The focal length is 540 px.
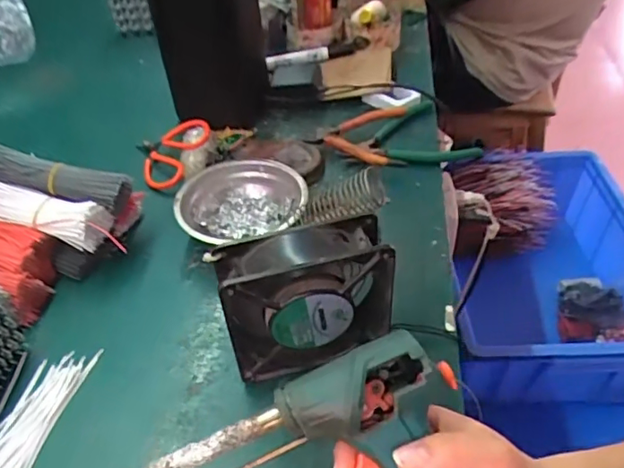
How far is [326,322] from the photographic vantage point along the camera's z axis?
0.391 m

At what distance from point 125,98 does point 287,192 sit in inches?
17.73

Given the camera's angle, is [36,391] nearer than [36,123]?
Yes

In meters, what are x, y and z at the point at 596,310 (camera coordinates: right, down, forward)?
(0.479, 0.130, 0.953)

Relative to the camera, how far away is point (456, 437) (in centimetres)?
29.4

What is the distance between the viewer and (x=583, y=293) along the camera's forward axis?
98.4 centimetres

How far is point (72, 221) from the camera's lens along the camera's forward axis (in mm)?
485

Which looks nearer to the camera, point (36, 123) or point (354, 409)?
point (354, 409)

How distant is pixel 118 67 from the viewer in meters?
0.902

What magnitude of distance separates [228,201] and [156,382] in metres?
0.220

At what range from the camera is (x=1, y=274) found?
1.556 feet

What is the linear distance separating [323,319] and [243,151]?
0.308 meters

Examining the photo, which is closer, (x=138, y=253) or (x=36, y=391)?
(x=36, y=391)

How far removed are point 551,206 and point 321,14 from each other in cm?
58.5

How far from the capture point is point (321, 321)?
390 mm

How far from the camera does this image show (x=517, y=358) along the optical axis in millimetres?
807

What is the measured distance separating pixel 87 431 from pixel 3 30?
0.755 metres

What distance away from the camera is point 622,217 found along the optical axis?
3.186ft

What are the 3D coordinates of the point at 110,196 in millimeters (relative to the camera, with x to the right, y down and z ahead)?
(-190, -35, 502)

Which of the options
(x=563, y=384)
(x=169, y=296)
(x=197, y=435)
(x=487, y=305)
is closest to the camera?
(x=197, y=435)

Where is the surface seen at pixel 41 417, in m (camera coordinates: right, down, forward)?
(-0.209, 0.142, 0.408)

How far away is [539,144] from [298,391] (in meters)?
1.050

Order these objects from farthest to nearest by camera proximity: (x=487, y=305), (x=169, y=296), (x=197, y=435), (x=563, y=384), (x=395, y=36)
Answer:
(x=487, y=305)
(x=563, y=384)
(x=395, y=36)
(x=169, y=296)
(x=197, y=435)
